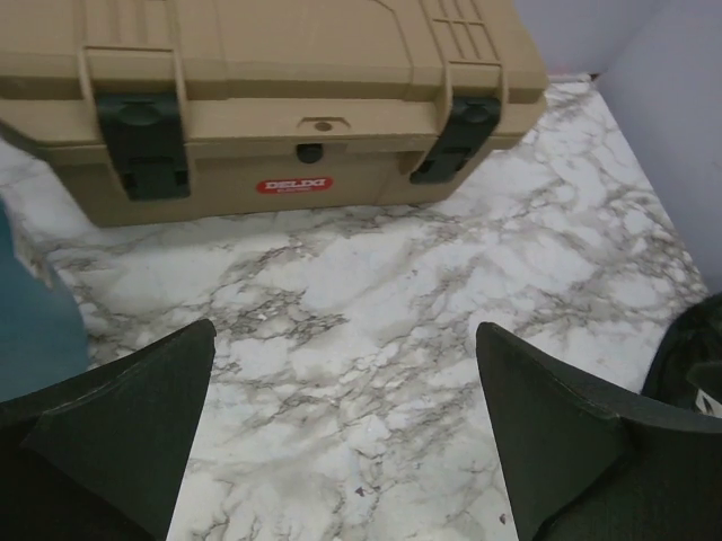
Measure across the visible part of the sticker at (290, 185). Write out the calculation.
True size ≈ 7.7 cm
Edge pixels: (256, 188), (332, 183)
Size in the image = √((332 - 256)² + (188 - 183)²) = 76 px
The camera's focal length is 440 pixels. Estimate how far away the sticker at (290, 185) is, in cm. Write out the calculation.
Depth = focal length · true size / size in the image = 440 · 7.7 / 76 = 44.6 cm
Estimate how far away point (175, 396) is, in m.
0.12
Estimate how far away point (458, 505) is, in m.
0.44
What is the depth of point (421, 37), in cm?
36.2
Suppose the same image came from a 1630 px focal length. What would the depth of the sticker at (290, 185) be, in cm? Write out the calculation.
Depth = focal length · true size / size in the image = 1630 · 7.7 / 76 = 165.1 cm
